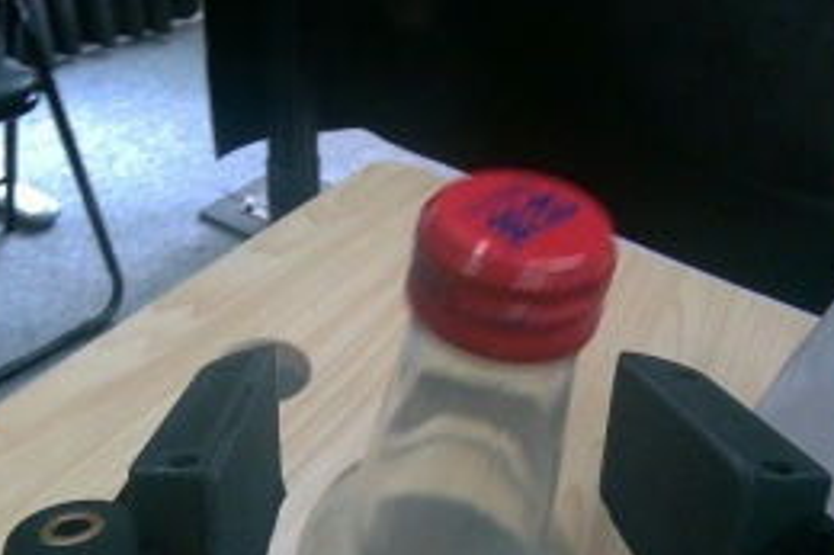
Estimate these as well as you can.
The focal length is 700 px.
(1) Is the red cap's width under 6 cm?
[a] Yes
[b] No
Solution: a
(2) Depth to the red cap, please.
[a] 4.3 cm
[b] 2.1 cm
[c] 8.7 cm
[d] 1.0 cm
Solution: c
